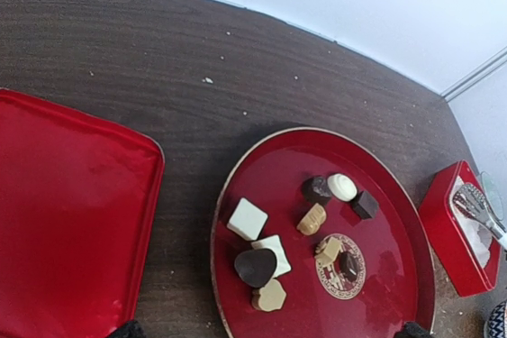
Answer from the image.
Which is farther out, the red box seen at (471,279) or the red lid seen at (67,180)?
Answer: red box
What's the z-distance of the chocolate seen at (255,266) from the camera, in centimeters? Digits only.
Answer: 23.3
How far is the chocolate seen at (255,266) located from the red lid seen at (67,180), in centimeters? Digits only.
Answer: 16.4
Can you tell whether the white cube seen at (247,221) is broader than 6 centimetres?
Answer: no
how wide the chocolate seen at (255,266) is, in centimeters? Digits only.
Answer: 3.3
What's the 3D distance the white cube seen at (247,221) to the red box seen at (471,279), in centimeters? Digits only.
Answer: 37.9
